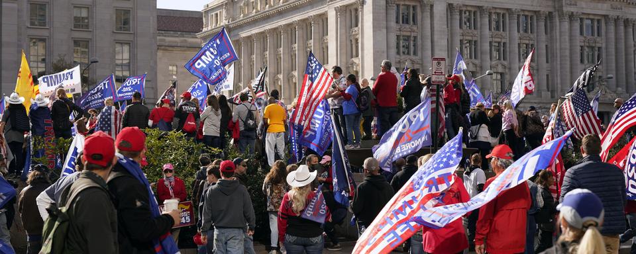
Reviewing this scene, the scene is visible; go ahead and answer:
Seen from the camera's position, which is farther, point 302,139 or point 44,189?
point 302,139

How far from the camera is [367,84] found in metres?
19.3

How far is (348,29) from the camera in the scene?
7931 centimetres

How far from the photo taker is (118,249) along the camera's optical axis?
627cm

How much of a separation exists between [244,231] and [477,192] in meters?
4.10

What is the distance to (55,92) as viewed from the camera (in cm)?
2209

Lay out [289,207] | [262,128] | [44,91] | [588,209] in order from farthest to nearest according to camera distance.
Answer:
[44,91]
[262,128]
[289,207]
[588,209]

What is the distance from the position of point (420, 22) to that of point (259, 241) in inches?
2534

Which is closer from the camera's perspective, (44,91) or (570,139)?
(570,139)

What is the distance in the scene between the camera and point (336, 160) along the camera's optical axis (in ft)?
44.7

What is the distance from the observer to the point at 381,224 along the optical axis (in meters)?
8.73

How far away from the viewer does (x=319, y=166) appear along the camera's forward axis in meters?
15.3

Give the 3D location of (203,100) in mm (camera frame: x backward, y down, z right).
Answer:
(-25922, -749, -3210)

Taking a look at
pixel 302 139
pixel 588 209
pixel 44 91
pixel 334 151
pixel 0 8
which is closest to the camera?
pixel 588 209

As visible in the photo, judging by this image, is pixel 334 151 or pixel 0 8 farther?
pixel 0 8

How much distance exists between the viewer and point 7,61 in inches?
2125

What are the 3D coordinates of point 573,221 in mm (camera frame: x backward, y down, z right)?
(-5172, 530, 1423)

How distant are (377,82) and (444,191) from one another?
965cm

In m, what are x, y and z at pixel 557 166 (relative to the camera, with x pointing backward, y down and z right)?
(-14.87, 0.63, 3.84)

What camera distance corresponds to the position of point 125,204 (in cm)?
639

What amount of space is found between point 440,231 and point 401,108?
1479 centimetres

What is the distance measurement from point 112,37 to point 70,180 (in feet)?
169

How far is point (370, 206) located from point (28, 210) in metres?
4.48
